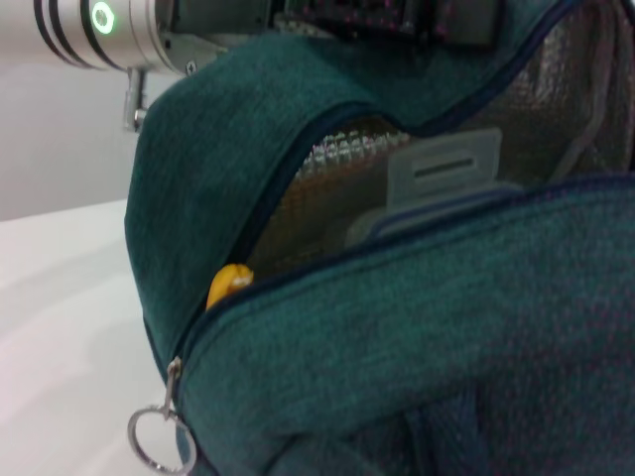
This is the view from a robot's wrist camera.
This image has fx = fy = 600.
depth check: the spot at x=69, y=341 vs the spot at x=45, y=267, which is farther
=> The spot at x=45, y=267.
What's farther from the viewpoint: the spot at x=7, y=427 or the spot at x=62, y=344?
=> The spot at x=62, y=344.
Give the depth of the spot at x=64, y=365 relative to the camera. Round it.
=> 41 centimeters.
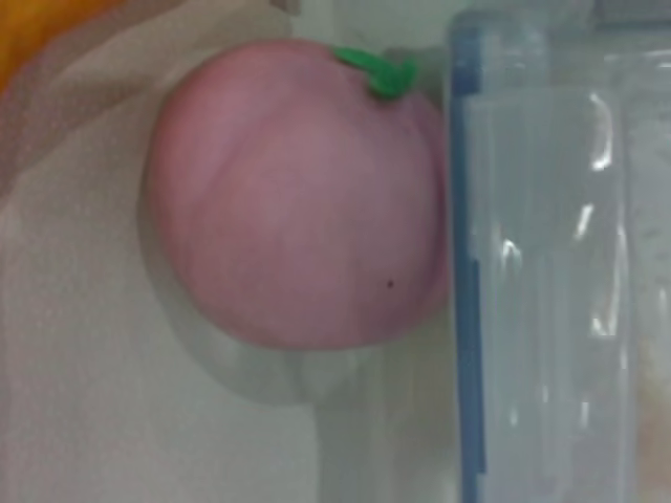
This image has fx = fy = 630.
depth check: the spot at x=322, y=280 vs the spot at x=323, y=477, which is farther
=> The spot at x=323, y=477.
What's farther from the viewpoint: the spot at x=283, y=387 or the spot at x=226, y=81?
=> The spot at x=283, y=387.
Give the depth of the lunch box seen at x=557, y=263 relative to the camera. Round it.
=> 11 centimeters.
